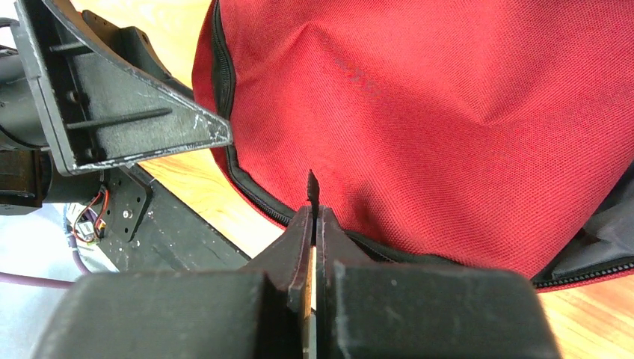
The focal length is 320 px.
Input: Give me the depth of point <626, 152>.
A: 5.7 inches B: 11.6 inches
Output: A
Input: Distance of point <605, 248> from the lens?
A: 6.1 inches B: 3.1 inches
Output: A
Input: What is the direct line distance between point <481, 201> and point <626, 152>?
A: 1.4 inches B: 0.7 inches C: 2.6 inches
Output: C
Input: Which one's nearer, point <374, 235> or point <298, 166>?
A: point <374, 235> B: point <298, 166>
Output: A
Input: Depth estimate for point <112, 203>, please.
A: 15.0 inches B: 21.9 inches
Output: A
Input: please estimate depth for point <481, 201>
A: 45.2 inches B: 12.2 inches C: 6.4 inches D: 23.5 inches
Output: C
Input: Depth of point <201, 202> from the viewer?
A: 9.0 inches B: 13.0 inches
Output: B
